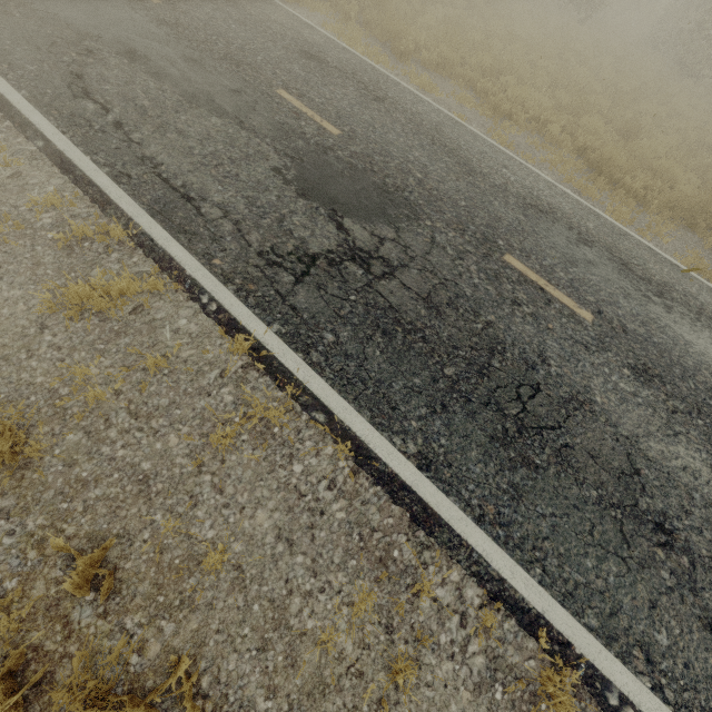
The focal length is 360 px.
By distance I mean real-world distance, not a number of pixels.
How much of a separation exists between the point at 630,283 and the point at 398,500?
5.52m

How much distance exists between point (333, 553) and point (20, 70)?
7.51 meters

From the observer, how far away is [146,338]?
3.50 metres

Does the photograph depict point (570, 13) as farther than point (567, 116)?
Yes

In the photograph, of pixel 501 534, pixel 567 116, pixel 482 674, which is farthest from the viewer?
pixel 567 116

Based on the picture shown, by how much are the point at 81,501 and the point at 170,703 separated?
1.48m

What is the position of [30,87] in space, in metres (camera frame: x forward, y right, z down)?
(4.87, -4.45, -3.67)

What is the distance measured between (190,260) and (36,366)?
5.65 ft

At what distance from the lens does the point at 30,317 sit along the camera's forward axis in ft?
10.9

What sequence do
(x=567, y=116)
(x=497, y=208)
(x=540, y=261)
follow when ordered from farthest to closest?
(x=567, y=116) > (x=497, y=208) > (x=540, y=261)

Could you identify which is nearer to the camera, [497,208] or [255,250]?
[255,250]

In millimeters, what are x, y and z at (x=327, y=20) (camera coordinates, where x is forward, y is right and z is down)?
(9969, -794, -9392)

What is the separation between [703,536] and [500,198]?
5432mm

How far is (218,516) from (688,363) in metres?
6.32

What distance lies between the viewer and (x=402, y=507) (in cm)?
319

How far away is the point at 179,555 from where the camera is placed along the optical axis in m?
2.65

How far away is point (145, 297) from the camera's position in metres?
3.62

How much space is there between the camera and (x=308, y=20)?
9.51m

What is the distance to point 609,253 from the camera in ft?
20.6

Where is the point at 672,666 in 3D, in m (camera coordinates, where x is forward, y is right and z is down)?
(2.91, 2.59, 2.55)

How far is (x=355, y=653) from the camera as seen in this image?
2598 mm

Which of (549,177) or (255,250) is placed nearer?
(255,250)

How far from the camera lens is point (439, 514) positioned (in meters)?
3.15
